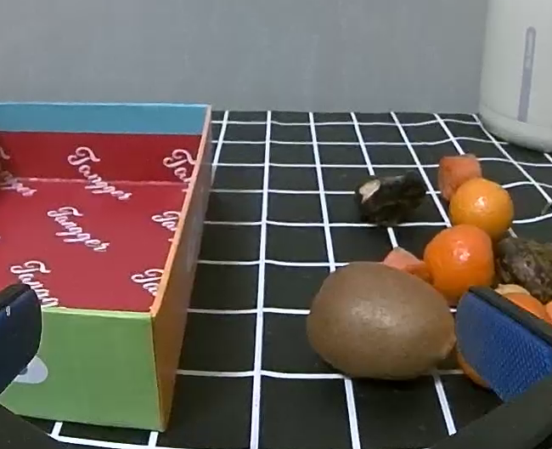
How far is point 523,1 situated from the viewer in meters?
0.445

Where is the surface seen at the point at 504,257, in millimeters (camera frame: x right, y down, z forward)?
(112, 18, 297)

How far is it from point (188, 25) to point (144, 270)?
0.331 meters

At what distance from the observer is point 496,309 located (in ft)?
0.406

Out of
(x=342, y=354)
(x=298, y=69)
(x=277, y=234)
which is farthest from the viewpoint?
(x=298, y=69)

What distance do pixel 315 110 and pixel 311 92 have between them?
19mm

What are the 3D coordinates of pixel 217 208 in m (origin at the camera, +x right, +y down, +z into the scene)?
(-0.037, -0.010, 0.404)

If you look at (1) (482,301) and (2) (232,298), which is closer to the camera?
(1) (482,301)

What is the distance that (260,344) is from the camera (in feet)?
0.922

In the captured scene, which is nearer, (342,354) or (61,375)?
(61,375)

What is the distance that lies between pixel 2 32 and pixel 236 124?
0.277 meters

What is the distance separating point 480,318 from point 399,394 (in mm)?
135

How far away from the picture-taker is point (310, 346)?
28.1 centimetres

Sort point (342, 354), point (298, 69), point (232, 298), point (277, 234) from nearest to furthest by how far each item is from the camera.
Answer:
point (342, 354), point (232, 298), point (277, 234), point (298, 69)

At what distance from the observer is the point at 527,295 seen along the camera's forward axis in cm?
27.5

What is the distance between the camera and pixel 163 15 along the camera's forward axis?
579mm

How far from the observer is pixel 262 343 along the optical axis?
283 mm

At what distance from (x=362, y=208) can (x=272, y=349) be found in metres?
0.128

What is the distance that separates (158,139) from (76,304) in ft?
0.497

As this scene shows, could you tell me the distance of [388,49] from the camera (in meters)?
0.584

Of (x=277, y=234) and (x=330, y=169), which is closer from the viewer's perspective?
(x=277, y=234)

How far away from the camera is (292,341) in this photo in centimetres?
28.5

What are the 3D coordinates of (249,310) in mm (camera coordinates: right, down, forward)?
(-13, 42, 305)
